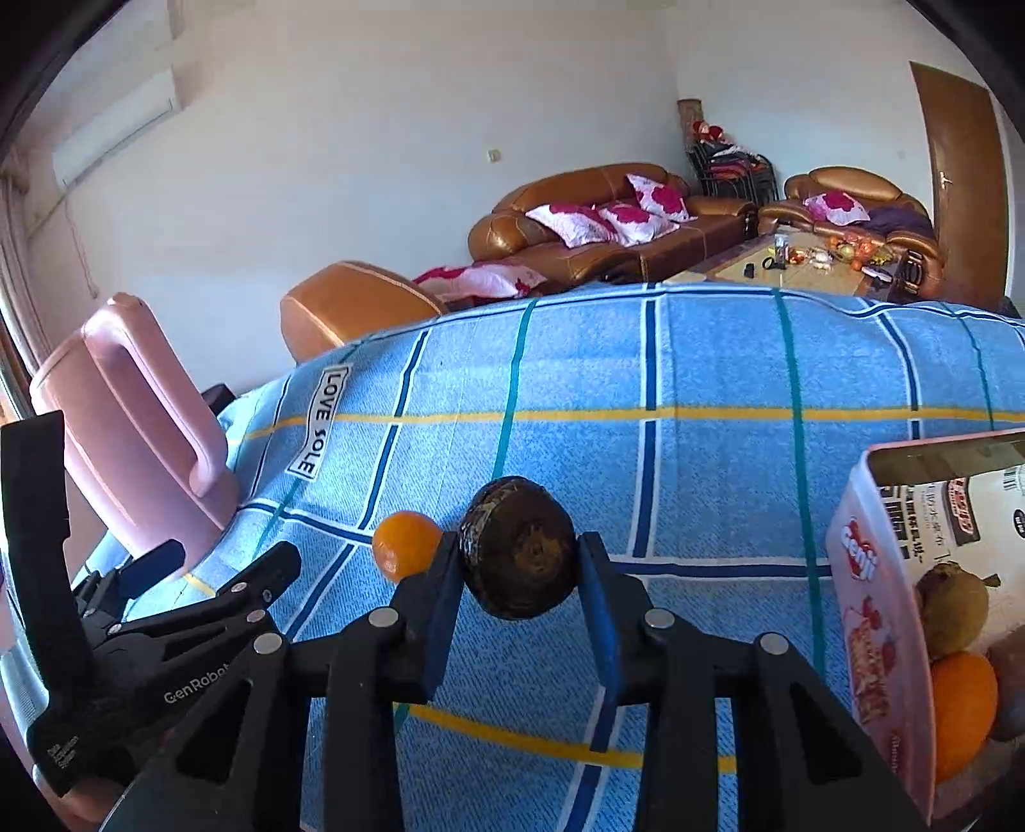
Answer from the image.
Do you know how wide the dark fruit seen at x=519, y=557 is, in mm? 33 millimeters
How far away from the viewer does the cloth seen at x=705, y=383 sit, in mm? 182 millimeters
